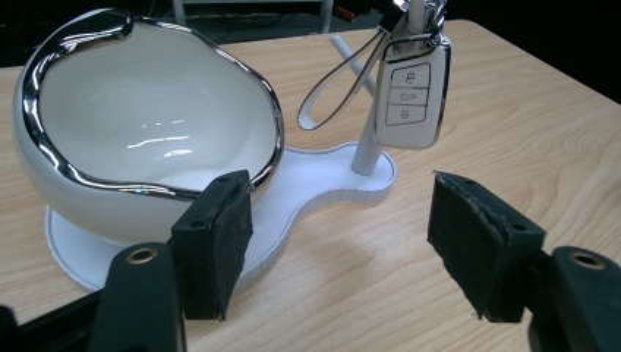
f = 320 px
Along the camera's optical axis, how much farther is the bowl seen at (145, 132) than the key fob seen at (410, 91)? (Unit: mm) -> 41 millimetres farther.
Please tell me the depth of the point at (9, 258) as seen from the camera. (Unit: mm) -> 198 millimetres, roughly.
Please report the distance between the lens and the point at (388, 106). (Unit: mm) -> 189 millimetres from the camera.
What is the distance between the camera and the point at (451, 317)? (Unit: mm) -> 209 millimetres.
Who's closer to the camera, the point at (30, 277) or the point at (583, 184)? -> It looks like the point at (30, 277) is nearer.
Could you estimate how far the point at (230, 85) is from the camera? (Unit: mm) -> Roughly 219 millimetres from the viewpoint.
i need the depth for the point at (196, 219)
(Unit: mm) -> It's 72 millimetres away.
